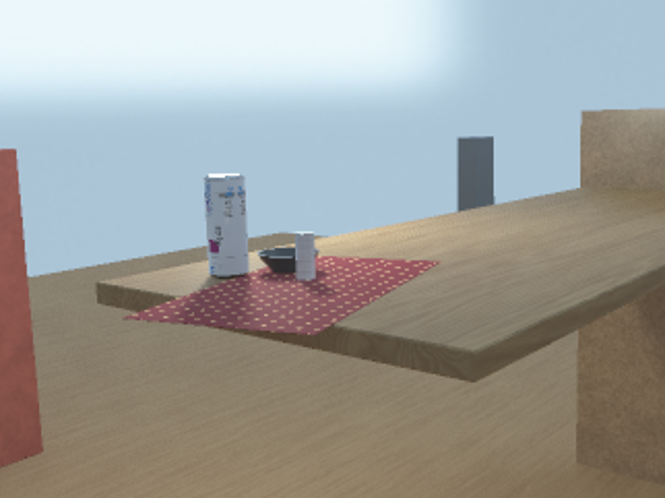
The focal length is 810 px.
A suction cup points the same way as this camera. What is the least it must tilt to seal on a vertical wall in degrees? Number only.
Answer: 9
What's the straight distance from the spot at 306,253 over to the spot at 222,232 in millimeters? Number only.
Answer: 115
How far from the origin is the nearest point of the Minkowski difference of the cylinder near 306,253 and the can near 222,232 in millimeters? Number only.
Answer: 71
